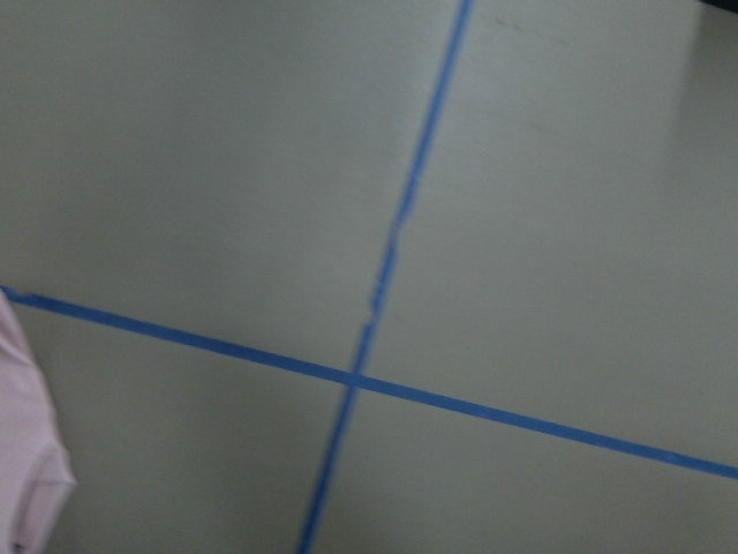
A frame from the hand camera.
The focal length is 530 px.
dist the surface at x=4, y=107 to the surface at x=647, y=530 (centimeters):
61.6
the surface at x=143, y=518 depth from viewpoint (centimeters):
40.0
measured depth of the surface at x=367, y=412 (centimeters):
42.4
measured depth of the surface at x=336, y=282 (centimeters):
42.6
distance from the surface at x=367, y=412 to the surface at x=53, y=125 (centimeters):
32.8
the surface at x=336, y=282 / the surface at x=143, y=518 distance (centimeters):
22.9
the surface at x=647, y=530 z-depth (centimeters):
44.7
